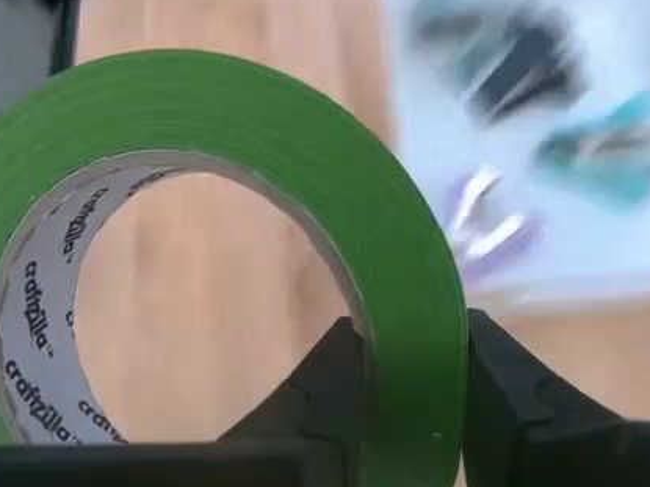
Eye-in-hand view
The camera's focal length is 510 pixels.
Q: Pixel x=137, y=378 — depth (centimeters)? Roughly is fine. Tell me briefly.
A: Pixel x=137, y=378 appears at a camera distance of 27 cm.
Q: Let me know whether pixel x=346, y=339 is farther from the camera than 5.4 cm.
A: Yes.
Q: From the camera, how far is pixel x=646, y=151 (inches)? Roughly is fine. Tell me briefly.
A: Pixel x=646, y=151 appears at a camera distance of 9 in.
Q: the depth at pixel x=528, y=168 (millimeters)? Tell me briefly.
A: In camera coordinates, pixel x=528, y=168 has a depth of 249 mm.
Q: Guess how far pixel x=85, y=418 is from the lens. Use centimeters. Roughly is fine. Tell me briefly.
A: The camera sees pixel x=85, y=418 at a depth of 12 cm.
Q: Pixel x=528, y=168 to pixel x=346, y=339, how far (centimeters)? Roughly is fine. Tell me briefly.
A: The 3D distance between pixel x=528, y=168 and pixel x=346, y=339 comes to 19 cm.
